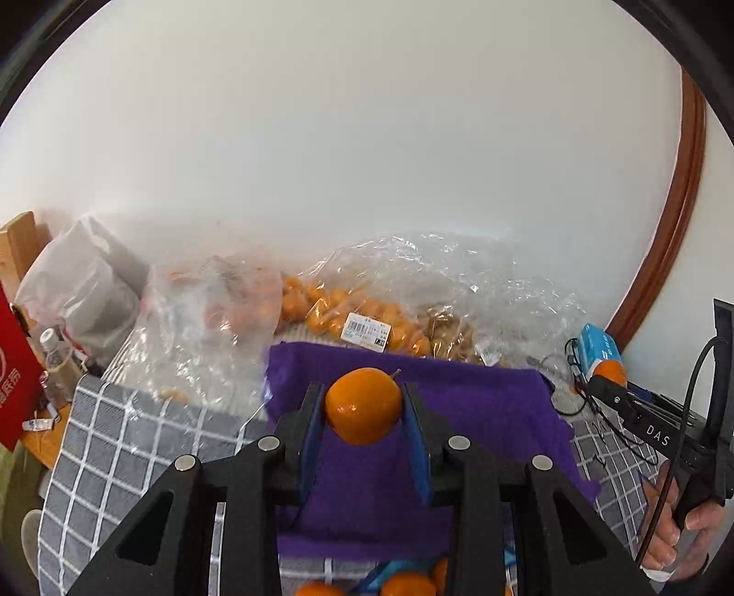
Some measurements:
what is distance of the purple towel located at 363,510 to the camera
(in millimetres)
202 mm.
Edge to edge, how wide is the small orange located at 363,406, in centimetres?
Somewhere near 3.1 cm.
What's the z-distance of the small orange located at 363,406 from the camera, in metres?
Close to 0.104 m.
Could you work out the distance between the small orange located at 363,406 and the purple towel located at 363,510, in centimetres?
~16.4 cm
